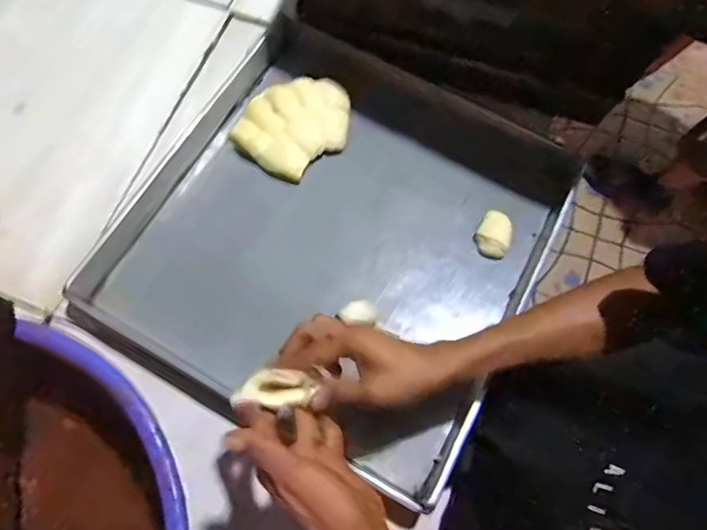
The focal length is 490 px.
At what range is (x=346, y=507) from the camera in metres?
0.316

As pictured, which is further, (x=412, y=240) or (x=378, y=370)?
(x=412, y=240)

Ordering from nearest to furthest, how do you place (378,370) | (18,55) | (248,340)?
(378,370) < (248,340) < (18,55)

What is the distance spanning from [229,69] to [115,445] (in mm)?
512

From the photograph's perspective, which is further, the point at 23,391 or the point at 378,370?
the point at 23,391

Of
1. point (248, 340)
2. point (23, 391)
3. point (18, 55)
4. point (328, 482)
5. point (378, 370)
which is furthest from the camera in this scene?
point (18, 55)

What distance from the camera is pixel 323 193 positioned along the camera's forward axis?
2.092 feet

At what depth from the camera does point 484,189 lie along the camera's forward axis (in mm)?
643

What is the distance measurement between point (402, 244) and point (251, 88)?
1.046 ft

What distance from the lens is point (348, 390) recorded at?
1.325ft

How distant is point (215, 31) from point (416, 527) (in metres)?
0.742

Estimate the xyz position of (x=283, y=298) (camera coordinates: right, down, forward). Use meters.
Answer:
(-0.088, 0.041, 0.613)

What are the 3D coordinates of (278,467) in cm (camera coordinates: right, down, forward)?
(-4.9, 13.2, 31.7)

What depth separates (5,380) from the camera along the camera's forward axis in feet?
1.573

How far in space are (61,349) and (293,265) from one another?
278mm

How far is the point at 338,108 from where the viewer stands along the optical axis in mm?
651

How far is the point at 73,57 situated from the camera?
0.761 meters

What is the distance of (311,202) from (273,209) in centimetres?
5.1

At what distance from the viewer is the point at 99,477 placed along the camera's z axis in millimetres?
511

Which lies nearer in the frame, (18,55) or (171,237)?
(171,237)

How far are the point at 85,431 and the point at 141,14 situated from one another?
2.021ft

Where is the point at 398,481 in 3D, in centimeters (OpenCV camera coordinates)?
(4.7, 22.7, 51.1)

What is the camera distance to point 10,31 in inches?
28.67
